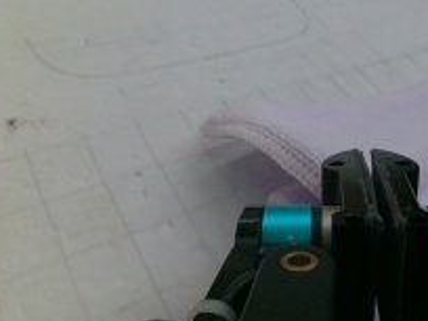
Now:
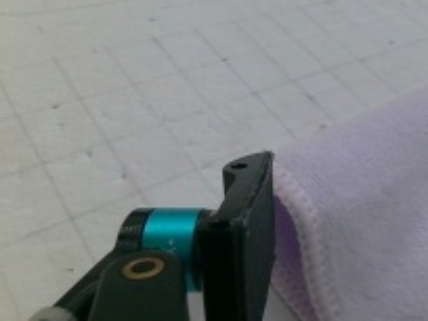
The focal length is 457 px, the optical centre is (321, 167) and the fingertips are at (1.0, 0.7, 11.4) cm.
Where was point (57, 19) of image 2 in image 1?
[136, 81]
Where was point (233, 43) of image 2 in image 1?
[297, 106]
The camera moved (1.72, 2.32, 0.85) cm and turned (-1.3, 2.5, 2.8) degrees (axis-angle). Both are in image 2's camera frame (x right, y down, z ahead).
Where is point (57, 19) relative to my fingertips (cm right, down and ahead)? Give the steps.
Match in image 1: (136, 81)
Lens distortion: small
Without the rotation = (136, 81) rotated by (1.3, -2.5, -2.8) degrees = (107, 78)
Parallax in y = 78 - 19 = 59 px
Pixels from centre = 78 - 167 = -89 px
Depth = (focal length × move down - pixels from centre × move ahead) / parallax = (457 × 2.32 - (-89) × 0.85) / 59 = (1060.24 - (-75.65)) / 59 = 1135.89 / 59 = 19.3 cm
Right of the camera ≈ -11.3 cm
Down from the camera ≈ -6.3 cm
From the fingertips = (right, down, depth) - fingertips = (-11.3, -6.3, 19.3) - (1.0, 0.7, 11.4) = (-12.3, -7.0, 7.9) cm
Is that point where the fingertips would close? no
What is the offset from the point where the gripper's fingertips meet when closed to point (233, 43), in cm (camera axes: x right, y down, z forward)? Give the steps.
Match in image 1: (297, 106)
Lens distortion: small
Without the rotation = (297, 106) rotated by (1.3, -2.5, -2.8) degrees = (274, 97)
Parallax in y = 97 - 43 = 54 px
Pixels from centre = 97 - 167 = -70 px
Depth = (focal length × move down - pixels from centre × move ahead) / parallax = (457 × 2.32 - (-70) × 0.85) / 54 = (1060.24 - (-59.5)) / 54 = 1119.74 / 54 = 20.7 cm
Right of the camera = (x - centre x) × depth / focal length = (233 - 321) × 20.7 / 457 = -4.0 cm
Down from the camera = (y - centre y) × depth / focal length = (43 - 167) × 20.7 / 457 = -5.6 cm
From the fingertips = (right, down, depth) - fingertips = (-4.0, -5.6, 20.7) - (1.0, 0.7, 11.4) = (-5.0, -6.3, 9.3) cm
Is that point where the fingertips would close? no
